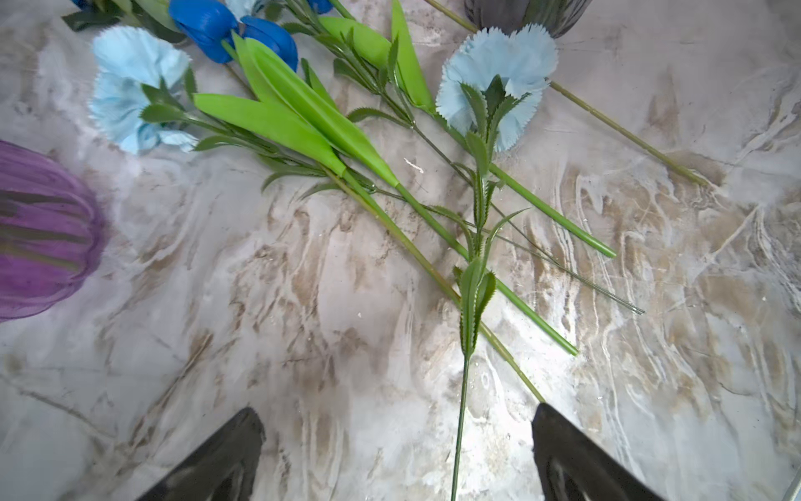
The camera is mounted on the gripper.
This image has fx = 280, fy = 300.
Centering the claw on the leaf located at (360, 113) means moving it one inch to the left and three inches up.
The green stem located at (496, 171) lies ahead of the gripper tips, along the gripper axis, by six inches.
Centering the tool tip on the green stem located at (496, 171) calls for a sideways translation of three inches to the right.
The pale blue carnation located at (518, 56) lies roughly eight inches from the fingertips.
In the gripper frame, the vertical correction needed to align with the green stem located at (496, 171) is two inches up.
